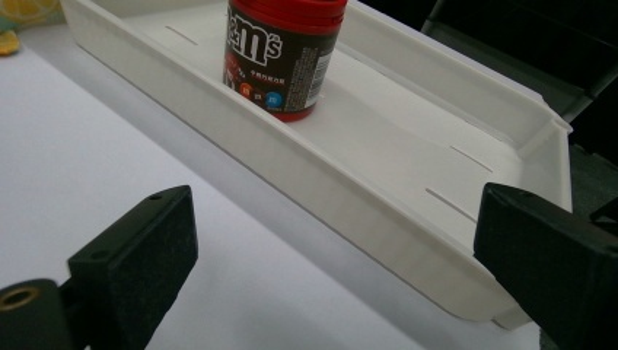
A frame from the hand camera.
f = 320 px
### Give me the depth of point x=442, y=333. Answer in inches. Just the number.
5.4

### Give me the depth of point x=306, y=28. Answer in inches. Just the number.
6.3

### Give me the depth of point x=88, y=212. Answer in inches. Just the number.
5.2

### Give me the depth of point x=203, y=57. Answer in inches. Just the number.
9.2

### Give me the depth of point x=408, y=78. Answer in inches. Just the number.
11.5

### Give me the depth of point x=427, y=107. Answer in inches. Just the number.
10.8

